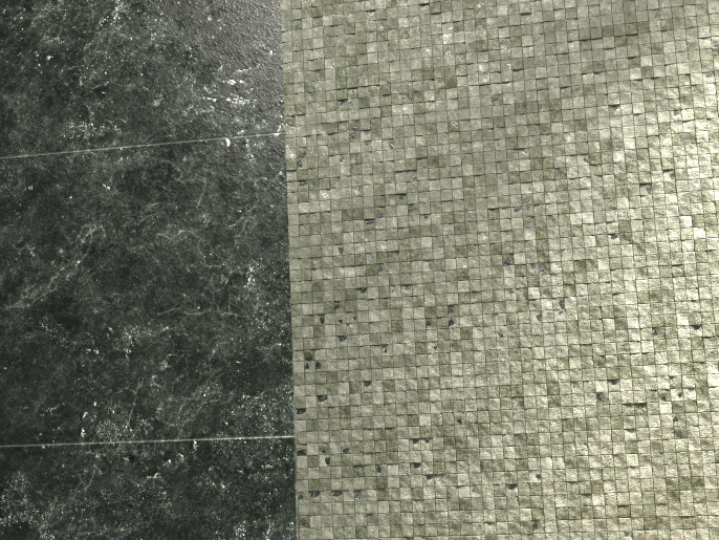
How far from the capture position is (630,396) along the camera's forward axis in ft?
4.92

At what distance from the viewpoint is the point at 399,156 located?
1643 millimetres

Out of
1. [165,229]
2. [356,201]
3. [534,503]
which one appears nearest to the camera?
[534,503]

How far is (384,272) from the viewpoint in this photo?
164 cm

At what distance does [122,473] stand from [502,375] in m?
0.72

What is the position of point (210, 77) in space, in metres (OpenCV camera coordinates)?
(-0.28, -0.37, 1.76)

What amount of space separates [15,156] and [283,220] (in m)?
0.57

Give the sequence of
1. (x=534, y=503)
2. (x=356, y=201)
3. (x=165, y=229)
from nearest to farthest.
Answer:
(x=534, y=503)
(x=356, y=201)
(x=165, y=229)

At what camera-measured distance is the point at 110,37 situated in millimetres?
1831

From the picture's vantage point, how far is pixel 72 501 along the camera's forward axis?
5.84 feet

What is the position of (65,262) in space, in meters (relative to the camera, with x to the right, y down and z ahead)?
(-0.55, -0.02, 1.82)

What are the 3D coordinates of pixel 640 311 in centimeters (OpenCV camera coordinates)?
(47, 7, 150)

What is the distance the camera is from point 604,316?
152 centimetres

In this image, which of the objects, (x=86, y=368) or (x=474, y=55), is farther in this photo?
(x=86, y=368)

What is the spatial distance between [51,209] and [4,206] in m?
0.10

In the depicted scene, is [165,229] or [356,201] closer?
[356,201]

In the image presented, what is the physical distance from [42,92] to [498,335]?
1.01 m

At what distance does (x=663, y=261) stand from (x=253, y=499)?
831 mm

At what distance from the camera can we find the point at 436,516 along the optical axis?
1.58 metres

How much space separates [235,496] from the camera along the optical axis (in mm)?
1691

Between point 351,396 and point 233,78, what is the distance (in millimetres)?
636

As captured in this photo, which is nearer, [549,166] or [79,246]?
[549,166]

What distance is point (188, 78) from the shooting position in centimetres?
178
